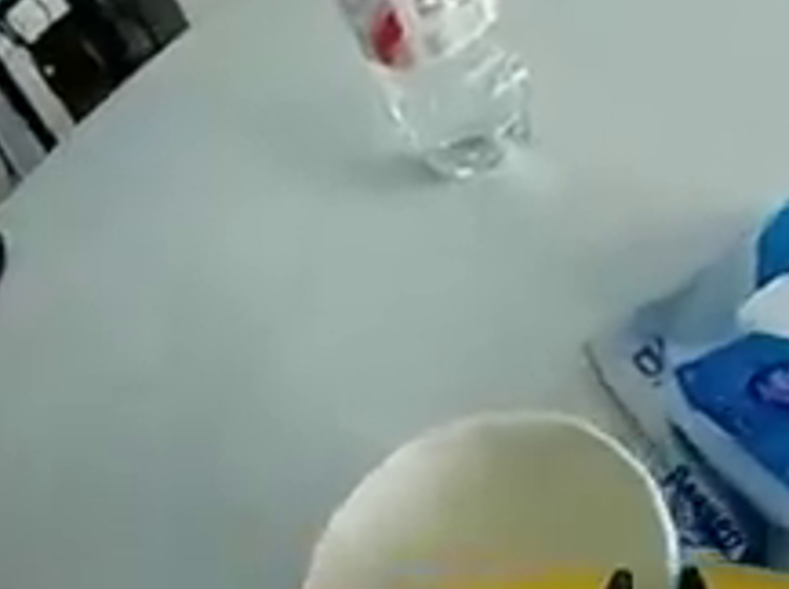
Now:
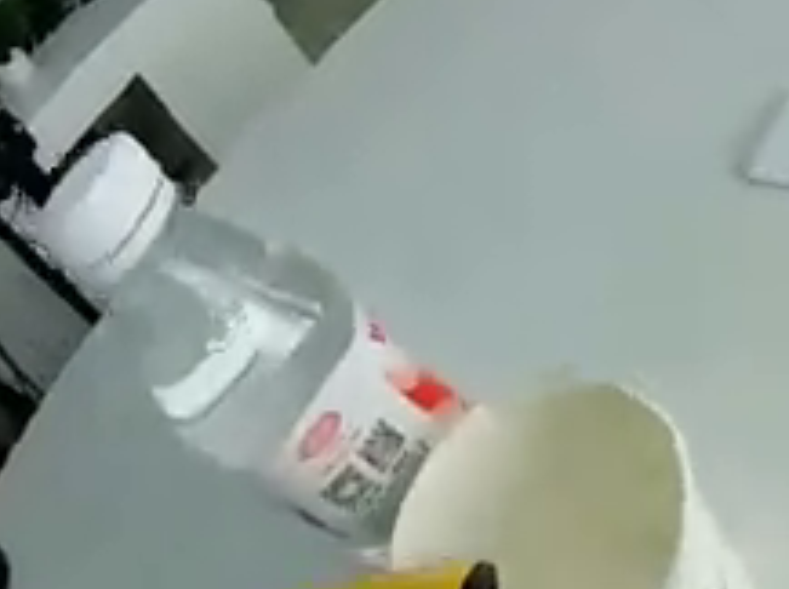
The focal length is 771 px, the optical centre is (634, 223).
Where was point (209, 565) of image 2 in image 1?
[222, 204]
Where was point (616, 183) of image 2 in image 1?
out of view
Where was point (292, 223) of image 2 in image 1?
out of view
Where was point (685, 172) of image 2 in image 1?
out of view
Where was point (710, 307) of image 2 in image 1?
[665, 24]
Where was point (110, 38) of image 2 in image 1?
out of view
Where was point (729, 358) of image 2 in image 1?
[675, 48]
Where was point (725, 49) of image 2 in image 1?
out of view
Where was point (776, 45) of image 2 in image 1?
out of view
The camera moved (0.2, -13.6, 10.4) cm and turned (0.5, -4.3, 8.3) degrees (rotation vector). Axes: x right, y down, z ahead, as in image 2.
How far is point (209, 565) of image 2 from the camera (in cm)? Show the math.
Same point in image 1: (222, 204)
Lens distortion: too large to triangulate
Depth ~ 29.5 cm
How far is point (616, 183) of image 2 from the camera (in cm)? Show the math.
Same point in image 1: out of view, so can't triangulate
Depth ~ 36.2 cm
